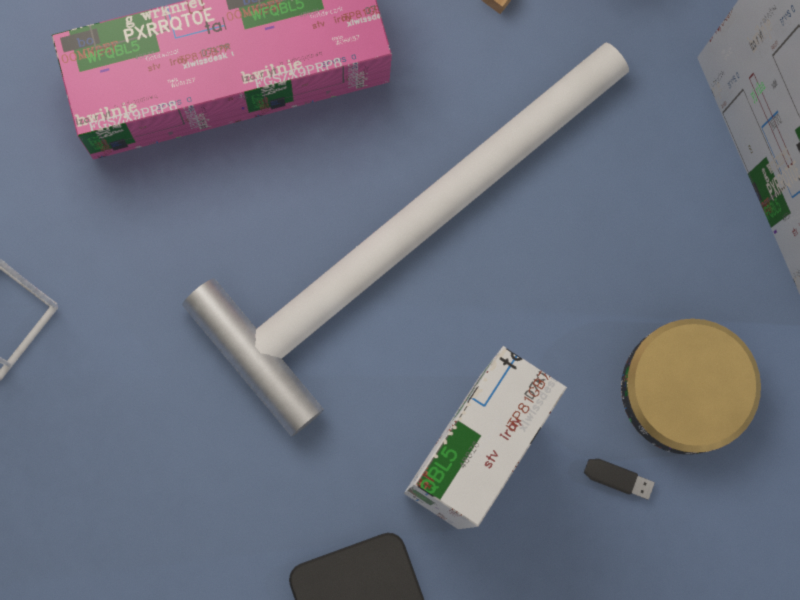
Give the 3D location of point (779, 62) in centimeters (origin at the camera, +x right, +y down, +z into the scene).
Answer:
(22.1, -13.8, 101.0)

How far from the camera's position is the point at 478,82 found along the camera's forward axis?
1.154 m

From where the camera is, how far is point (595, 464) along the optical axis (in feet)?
3.654

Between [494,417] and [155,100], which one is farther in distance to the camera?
[155,100]

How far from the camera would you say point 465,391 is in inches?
44.30

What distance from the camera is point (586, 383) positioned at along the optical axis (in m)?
1.128

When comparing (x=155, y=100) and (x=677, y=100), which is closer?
(x=155, y=100)

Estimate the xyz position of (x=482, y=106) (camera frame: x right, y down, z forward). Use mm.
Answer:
(55, -128, 1152)

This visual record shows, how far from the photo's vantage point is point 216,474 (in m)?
1.113

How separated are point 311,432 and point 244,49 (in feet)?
0.812

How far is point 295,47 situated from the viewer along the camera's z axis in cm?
108.4

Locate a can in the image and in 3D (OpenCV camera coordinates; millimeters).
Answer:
[691,386], at (184, 55, 1095)

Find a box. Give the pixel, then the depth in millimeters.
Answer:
[214, 65], 1081 millimeters

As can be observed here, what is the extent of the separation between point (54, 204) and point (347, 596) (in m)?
0.318

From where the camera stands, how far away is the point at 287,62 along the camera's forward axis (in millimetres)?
1083

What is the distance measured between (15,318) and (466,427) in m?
0.340

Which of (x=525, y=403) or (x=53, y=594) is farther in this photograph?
(x=53, y=594)

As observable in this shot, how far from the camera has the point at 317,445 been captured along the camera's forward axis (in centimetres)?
111.7

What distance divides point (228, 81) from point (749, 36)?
0.320 metres
